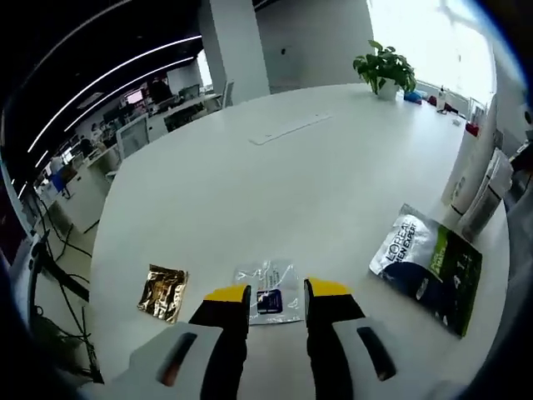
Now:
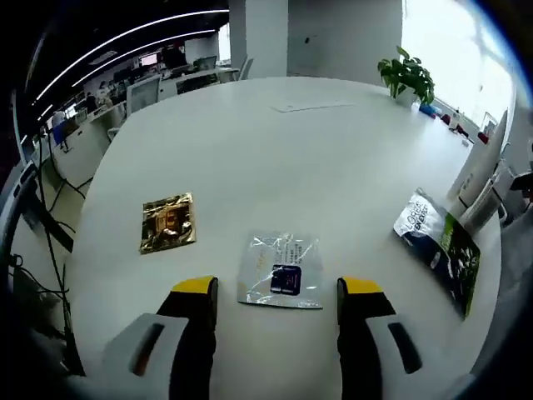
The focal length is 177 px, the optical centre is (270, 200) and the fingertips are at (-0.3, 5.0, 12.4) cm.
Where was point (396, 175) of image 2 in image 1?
[382, 186]
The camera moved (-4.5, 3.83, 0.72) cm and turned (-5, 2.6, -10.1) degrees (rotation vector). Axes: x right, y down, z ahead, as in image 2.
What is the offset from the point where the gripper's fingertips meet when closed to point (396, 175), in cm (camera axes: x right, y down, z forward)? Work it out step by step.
Match in image 1: (382, 186)
Lens distortion: too large to triangulate
Depth ≈ 21.5 cm
Right of the camera ≈ 19.2 cm
Down from the camera ≈ -3.7 cm
Offset = (right, down, depth) - fingertips = (19.2, -3.7, 21.5) - (-0.3, 5.0, 12.4) = (19.5, -8.7, 9.1) cm
Between the fingers? no
